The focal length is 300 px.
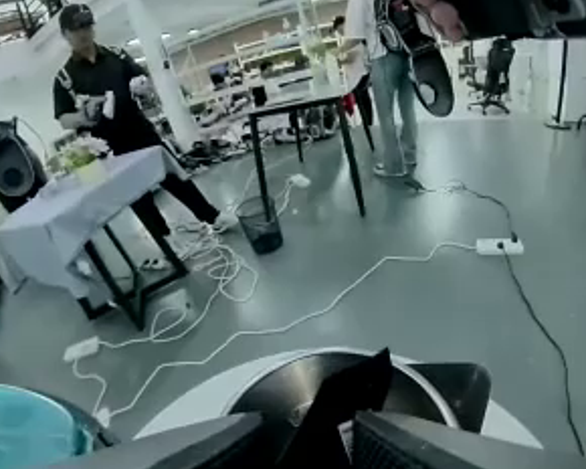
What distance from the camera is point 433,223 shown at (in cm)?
184.8

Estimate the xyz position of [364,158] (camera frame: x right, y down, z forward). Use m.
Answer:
(0.709, -0.766, 3.001)

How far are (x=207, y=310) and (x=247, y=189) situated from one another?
1729mm

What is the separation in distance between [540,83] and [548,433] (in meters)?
4.278

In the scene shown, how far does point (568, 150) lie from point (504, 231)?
1695 millimetres

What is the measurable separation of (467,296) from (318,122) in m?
3.189

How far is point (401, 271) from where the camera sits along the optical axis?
155.5 centimetres

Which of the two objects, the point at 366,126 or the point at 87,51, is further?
the point at 366,126

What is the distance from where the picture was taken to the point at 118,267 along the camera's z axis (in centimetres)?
228.1

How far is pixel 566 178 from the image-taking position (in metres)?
1.897

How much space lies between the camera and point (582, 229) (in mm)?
1424

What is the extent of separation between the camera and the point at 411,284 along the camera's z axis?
145.8cm

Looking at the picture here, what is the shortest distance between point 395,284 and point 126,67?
6.479 feet

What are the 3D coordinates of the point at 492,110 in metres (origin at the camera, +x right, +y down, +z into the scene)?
(2.739, -1.800, 3.714)

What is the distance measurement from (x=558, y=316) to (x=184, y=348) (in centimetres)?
178.0

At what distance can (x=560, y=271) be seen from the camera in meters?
1.233

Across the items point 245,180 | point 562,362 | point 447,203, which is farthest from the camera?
point 245,180

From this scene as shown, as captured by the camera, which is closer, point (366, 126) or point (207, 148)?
point (366, 126)

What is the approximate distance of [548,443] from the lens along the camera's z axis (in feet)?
2.211

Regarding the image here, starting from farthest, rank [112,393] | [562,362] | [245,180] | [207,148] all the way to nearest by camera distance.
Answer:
[207,148] > [245,180] > [112,393] > [562,362]

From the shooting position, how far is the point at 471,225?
68.15 inches

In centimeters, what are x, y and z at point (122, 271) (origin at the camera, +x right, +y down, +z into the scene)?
(-132.3, 26.8, 221.0)

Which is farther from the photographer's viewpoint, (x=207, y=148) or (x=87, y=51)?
(x=207, y=148)
